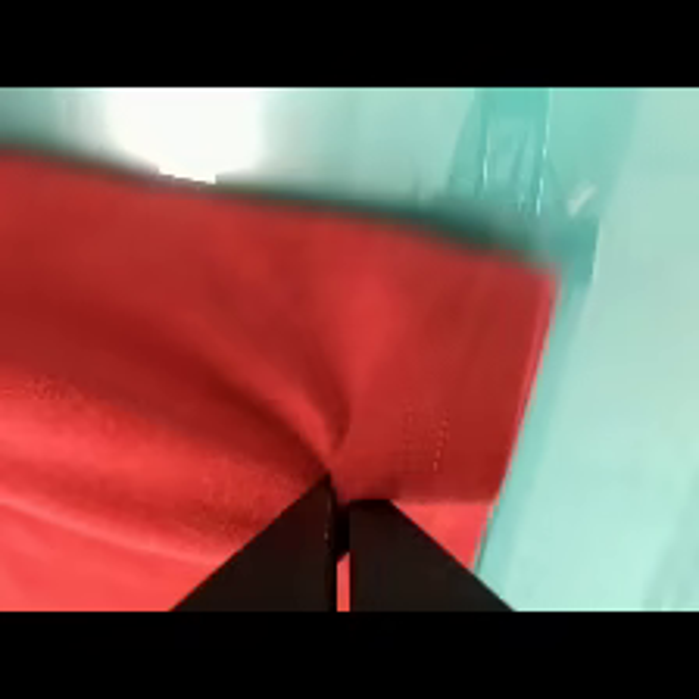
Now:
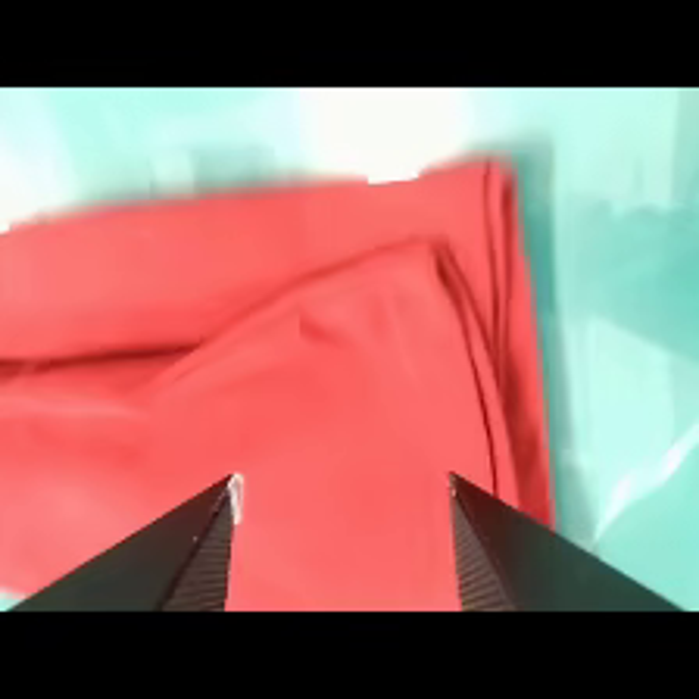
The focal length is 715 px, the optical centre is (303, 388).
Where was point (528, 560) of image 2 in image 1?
on the gripper
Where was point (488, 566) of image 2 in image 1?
on the gripper
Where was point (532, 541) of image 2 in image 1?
on the gripper
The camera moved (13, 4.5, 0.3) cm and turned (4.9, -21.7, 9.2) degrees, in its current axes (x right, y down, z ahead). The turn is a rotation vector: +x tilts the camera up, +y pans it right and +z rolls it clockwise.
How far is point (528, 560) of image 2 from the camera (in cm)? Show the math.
In image 1: it moves with the camera, so can't triangulate
Depth ≈ 12.0 cm
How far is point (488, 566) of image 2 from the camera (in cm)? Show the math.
In image 1: it moves with the camera, so can't triangulate
Depth ≈ 13.6 cm
